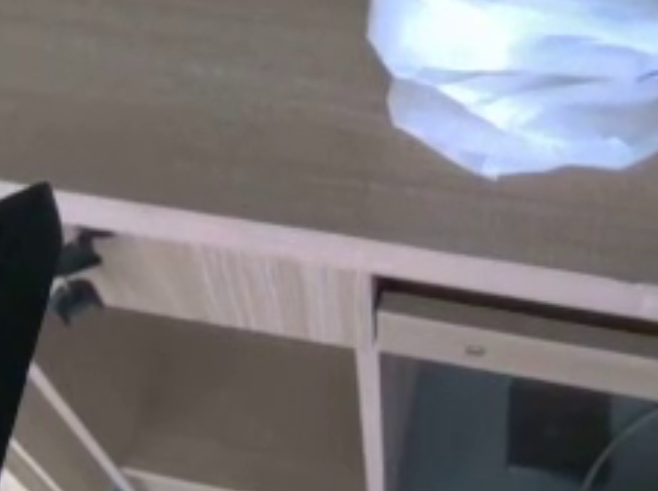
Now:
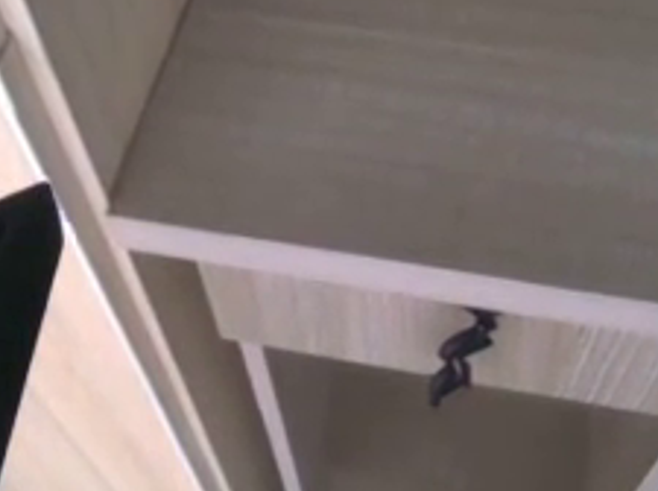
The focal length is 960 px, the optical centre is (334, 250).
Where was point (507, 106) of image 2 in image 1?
[114, 40]
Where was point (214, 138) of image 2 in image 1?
out of view
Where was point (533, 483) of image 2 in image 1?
[342, 439]
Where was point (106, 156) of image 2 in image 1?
out of view
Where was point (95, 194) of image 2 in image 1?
out of view
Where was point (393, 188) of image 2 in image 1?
out of view
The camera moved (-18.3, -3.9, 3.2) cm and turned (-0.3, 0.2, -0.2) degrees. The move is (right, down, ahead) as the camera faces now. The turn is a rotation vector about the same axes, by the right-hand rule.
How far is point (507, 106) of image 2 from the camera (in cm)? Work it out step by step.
In image 1: (114, 40)
Lens distortion: small
Corrected for the turn = (114, 40) rotated by (0.3, -0.2, 0.2) degrees = (111, 34)
Disparity in x = 111 − 507 = -396 px
Pixels from centre = 111 − 334 = -223 px
Depth = (focal length × move right − pixels from centre × move ahead) / disparity = (960 × (-18.3) − (-223) × 3.2) / (-396) = (-17568 − (-713.6)) / (-396) = -16854.4 / (-396) = 42.6 cm
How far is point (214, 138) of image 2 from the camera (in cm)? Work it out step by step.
In image 1: out of view, so can't triangulate
Estimated depth ≈ 42.0 cm
